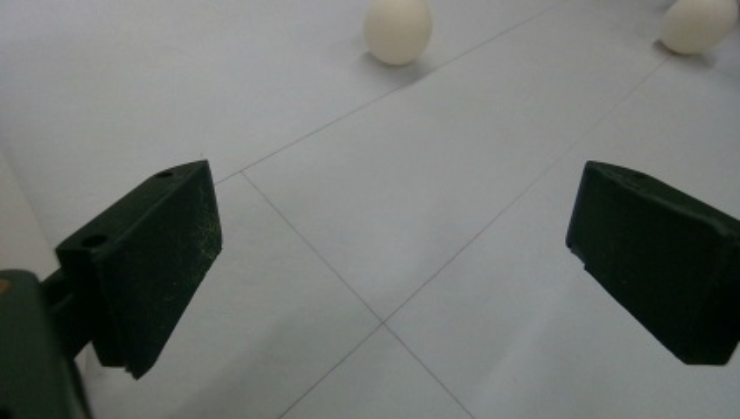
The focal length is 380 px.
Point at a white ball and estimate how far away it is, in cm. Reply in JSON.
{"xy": [397, 18], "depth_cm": 20.4}
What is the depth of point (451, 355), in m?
0.131
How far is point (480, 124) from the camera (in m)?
0.206
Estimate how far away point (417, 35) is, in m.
0.209
